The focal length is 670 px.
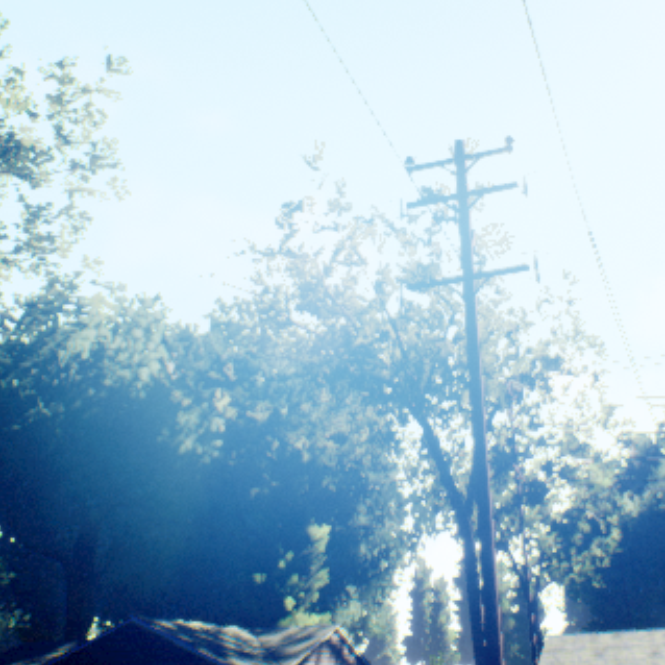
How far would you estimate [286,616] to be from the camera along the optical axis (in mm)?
61732

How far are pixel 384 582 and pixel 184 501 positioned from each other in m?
25.9

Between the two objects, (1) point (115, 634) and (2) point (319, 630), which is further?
(2) point (319, 630)

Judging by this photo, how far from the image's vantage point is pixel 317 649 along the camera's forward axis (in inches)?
1588

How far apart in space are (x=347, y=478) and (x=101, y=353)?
24.3m

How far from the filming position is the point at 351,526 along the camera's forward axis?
7064 centimetres

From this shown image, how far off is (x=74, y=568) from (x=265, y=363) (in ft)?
79.9

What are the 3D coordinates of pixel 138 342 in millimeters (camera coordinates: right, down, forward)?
(-16629, 308, 63976)

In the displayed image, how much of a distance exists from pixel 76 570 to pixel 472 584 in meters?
43.7

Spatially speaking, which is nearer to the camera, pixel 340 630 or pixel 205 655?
pixel 205 655

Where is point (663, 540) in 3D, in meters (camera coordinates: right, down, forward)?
(29.57, 18.19, 59.06)

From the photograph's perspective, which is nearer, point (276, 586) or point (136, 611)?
point (276, 586)

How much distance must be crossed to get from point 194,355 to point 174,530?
1822cm

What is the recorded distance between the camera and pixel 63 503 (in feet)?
191

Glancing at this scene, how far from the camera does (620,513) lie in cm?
6319

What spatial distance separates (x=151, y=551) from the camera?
6158 centimetres

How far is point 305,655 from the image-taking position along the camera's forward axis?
38926 millimetres

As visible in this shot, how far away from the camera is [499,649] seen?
869cm

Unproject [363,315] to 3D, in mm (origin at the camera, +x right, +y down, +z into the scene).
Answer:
(2151, -1225, 41402)

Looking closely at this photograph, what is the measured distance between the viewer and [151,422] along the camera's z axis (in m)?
59.6

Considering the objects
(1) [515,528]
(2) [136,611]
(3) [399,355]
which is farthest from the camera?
(2) [136,611]

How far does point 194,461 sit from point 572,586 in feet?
97.4

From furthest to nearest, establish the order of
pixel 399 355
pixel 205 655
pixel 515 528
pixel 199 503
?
pixel 199 503
pixel 515 528
pixel 399 355
pixel 205 655
